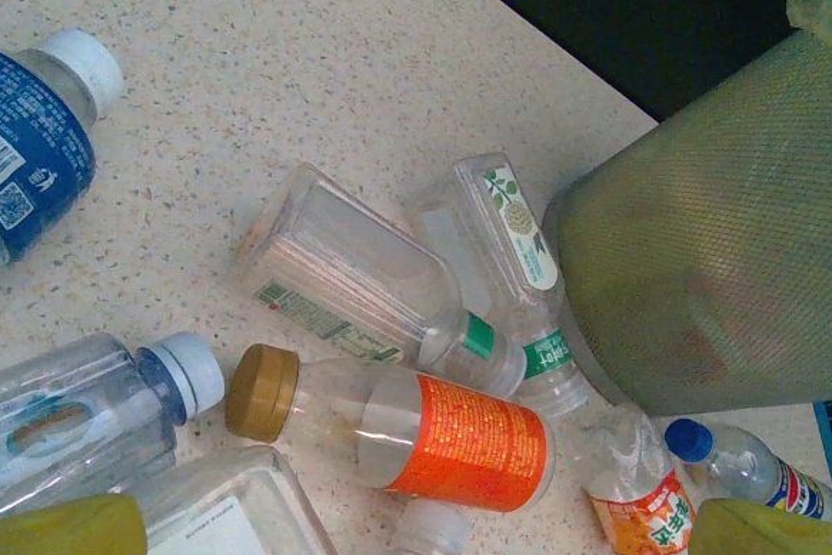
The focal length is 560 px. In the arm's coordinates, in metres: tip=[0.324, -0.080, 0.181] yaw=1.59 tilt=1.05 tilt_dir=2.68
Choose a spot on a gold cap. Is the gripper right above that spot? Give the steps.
Gold cap: at (262, 385)
Spot straight below the gripper: (191, 538)
Offset right in the image ~ 0.022 m
Offset up in the image ~ 0.058 m
Image right, in the arm's axes = (cos(yaw), sin(yaw)) = (cos(1.59), sin(1.59)) = (-0.019, 1.000)
Image up, in the arm's axes = (-sin(yaw), cos(yaw)) = (-1.000, -0.019)
Move = offset right * image right + offset up * image up = 0.022 * (-0.019, 1.000) + 0.058 * (-1.000, -0.019) = (-0.058, 0.021) m
New position = tip + move = (0.324, -0.080) + (-0.058, 0.021) = (0.266, -0.059) m
Length of the move = sqrt((-0.058)**2 + 0.021**2) = 0.062 m
Lined up (within 0.02 m)? 0.062 >= 0.02, so no
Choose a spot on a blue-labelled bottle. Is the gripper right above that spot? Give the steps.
Blue-labelled bottle: at (75, 422)
Spot straight below the gripper: (191, 538)
Offset right in the image ~ -0.040 m
Offset up in the image ~ 0.033 m
Image right, in the arm's axes = (cos(yaw), sin(yaw)) = (cos(1.59), sin(1.59)) = (-0.019, 1.000)
Image up, in the arm's axes = (-sin(yaw), cos(yaw)) = (-1.000, -0.019)
Move = offset right * image right + offset up * image up = -0.040 * (-0.019, 1.000) + 0.033 * (-1.000, -0.019) = (-0.032, -0.041) m
New position = tip + move = (0.324, -0.080) + (-0.032, -0.041) = (0.292, -0.121) m
Length of the move = sqrt((-0.032)**2 + (-0.041)**2) = 0.052 m
Lined up (within 0.02 m)? 0.052 >= 0.02, so no
